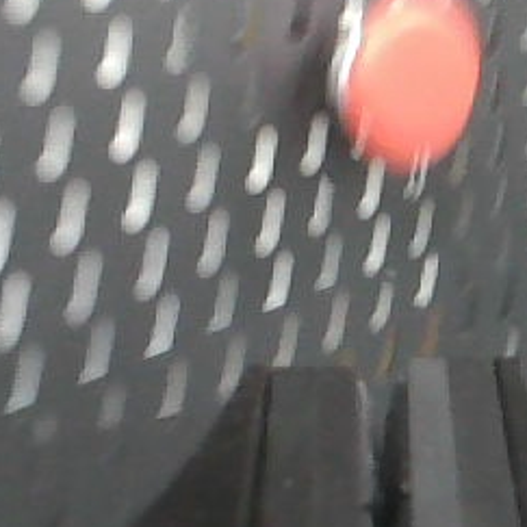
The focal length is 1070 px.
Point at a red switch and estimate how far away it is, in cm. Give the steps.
Pixel: (406, 68)
Endpoints: (342, 37), (474, 103)
Size in pixels = √((474 − 342)² + (103 − 37)²) = 148 px
Actual size ≈ 3.6 cm
Depth = focal length × actual size / size in pixels = 1070 × 3.6 / 148 = 26.0 cm
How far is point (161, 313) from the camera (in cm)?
23.6
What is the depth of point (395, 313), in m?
0.284
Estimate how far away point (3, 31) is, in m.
0.205
